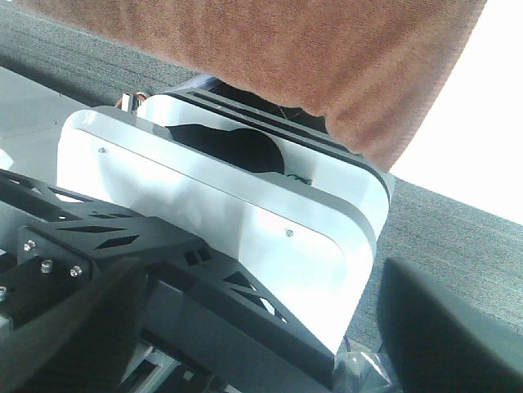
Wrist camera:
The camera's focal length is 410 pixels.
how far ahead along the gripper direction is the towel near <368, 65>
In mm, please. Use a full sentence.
The remaining forward travel before the fingers are even with the towel near <368, 65> is 147 millimeters.

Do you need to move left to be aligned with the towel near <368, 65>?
no

